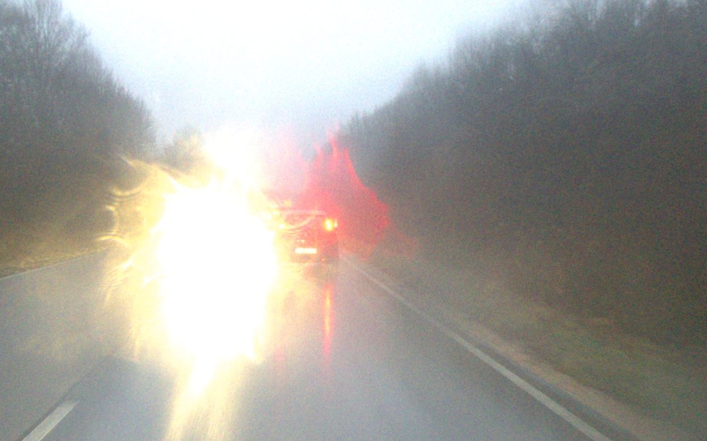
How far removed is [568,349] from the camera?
35.7ft

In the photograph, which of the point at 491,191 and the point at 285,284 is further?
the point at 491,191

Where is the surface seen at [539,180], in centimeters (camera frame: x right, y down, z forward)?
(642, -132, 3373)

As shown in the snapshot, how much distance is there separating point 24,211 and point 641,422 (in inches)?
1353

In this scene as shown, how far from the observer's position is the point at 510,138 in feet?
120

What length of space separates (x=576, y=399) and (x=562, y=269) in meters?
17.4

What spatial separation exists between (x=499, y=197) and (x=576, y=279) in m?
14.2

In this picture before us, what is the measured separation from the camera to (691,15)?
927 inches

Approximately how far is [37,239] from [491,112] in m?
17.8

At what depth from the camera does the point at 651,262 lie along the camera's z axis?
19.5 meters

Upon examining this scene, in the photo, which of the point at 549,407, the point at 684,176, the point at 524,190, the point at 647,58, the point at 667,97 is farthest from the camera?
the point at 524,190

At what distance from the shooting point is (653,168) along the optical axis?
21.7 metres

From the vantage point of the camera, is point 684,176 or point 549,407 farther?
point 684,176

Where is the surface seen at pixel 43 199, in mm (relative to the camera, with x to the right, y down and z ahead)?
(-13722, -856, 41784)

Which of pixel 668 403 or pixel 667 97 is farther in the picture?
pixel 667 97

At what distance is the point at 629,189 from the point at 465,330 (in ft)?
35.3

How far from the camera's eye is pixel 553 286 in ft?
79.6

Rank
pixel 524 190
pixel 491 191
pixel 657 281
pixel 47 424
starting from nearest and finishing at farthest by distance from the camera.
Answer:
pixel 47 424 < pixel 657 281 < pixel 524 190 < pixel 491 191

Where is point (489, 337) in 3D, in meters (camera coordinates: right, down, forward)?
(1.66, 1.37, 11.89)

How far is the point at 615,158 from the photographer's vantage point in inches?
888

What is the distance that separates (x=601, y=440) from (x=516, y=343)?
174 inches

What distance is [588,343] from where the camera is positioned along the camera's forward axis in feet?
36.0

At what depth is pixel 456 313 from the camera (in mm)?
14812
